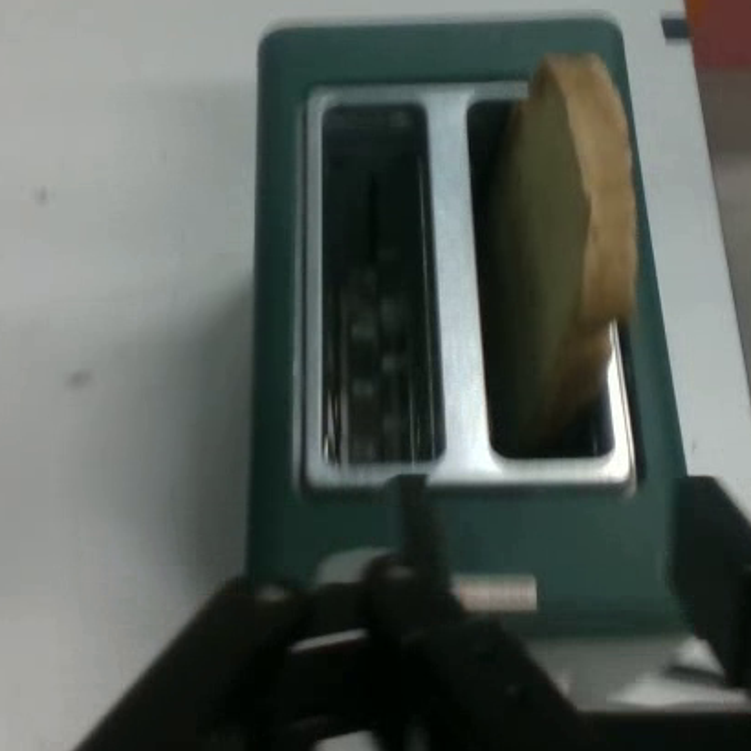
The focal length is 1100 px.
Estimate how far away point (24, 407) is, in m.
0.51
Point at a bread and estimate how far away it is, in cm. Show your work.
Position in the image: (566, 240)
Opposite edges: (550, 442), (578, 55)
Apparent size = sqrt((578 - 550)^2 + (442 - 55)^2) = 388 px
Actual size ≈ 11.7 cm
Distance = focal length * actual size / apparent size = 1100 * 11.7 / 388 = 33.2 cm
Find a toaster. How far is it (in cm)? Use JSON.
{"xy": [275, 352], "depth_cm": 33.1}
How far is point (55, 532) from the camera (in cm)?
48.3
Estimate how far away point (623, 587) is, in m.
0.30
